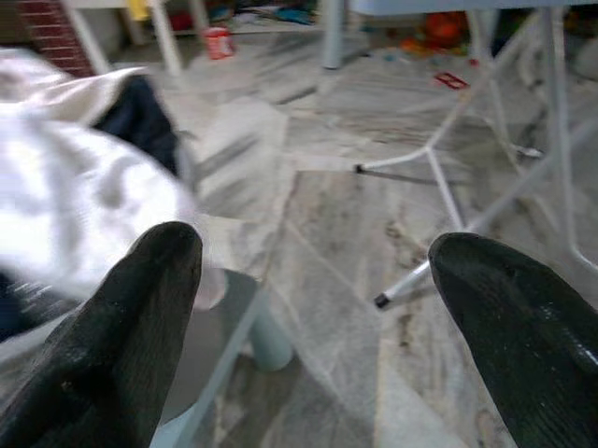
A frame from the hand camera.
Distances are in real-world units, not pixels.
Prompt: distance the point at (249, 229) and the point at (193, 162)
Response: 28.5 in

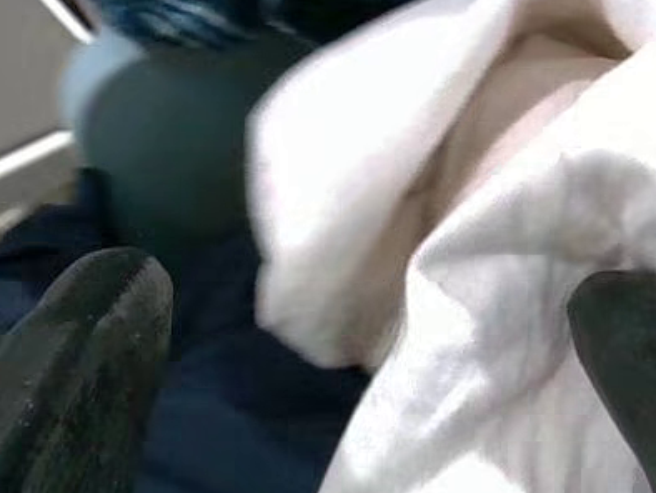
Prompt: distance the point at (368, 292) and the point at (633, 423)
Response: 2.8 in

